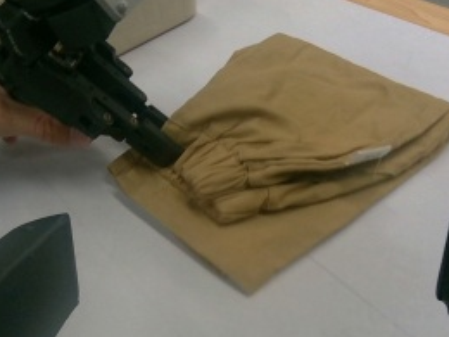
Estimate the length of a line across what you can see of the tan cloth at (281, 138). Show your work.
Actual span ≈ 14.9 cm
Edges: (221, 71), (352, 218)
Span in the image = √((352 - 221)² + (218 - 71)²) = 197 px
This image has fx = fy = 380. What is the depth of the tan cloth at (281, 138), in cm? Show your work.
Depth = focal length × actual span / span in the image = 380 × 14.9 / 197 = 28.7 cm
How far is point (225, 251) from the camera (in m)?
0.235
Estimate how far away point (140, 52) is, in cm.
39.6
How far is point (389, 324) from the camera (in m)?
0.208
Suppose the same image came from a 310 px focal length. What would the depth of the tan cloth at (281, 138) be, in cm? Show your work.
Depth = focal length × actual span / span in the image = 310 × 14.9 / 197 = 23.4 cm
